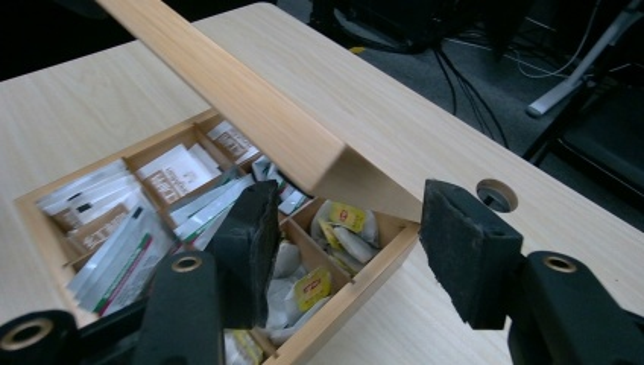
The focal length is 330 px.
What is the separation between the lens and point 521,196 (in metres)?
0.40

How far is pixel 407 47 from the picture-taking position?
68.03 inches

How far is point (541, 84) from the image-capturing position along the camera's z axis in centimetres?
170.2

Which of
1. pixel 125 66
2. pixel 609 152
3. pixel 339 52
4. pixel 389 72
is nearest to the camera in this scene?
pixel 125 66

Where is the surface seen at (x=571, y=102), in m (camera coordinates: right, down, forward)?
(0.638, -0.202, 0.834)

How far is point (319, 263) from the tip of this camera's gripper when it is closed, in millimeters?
156

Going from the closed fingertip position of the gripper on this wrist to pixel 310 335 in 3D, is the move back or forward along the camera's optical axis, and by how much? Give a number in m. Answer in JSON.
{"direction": "forward", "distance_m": 0.097}

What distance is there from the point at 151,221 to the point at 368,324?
19.8 centimetres

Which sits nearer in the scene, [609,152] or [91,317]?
[91,317]

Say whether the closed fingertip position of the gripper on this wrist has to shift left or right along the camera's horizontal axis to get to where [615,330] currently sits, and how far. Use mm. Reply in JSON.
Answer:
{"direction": "right", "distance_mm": 36}

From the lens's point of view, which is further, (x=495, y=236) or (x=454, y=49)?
(x=454, y=49)

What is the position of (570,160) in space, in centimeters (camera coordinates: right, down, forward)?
(62.9, -5.5, 82.7)

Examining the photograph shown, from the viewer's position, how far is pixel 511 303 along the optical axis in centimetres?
7.2

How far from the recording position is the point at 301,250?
0.887ft

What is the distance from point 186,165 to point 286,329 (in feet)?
0.58

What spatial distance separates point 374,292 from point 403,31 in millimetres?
1697

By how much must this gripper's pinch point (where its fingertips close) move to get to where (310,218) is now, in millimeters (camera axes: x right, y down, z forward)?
(-18, 25, 174)

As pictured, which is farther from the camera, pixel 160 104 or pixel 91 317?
pixel 160 104

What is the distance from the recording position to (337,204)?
290 mm

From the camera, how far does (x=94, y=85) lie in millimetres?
448

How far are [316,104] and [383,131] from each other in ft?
0.33

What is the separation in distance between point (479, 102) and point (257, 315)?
1715 mm

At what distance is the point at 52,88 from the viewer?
438mm

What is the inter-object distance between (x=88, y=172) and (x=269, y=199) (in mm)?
253

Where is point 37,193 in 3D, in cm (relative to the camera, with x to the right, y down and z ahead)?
(-22.1, 0.9, 25.4)

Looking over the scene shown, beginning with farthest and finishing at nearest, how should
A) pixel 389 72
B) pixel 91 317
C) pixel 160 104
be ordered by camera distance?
pixel 389 72, pixel 160 104, pixel 91 317

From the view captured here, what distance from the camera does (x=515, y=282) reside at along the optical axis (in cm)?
7.1
